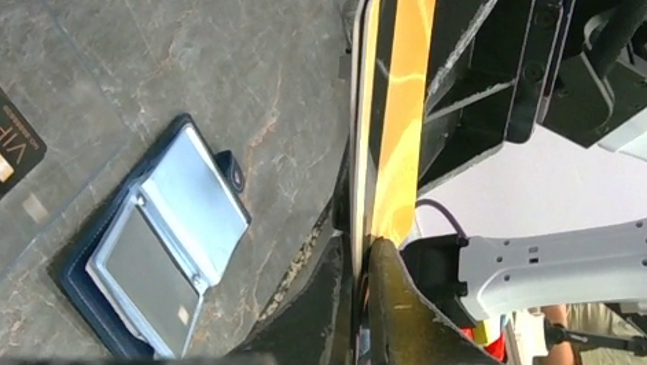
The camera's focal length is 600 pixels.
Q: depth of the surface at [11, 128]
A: Its depth is about 11 in.
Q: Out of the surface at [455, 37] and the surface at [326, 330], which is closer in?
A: Going with the surface at [326, 330].
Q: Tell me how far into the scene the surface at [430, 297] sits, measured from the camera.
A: About 21 in from the camera.
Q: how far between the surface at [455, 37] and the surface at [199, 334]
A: ~13 in
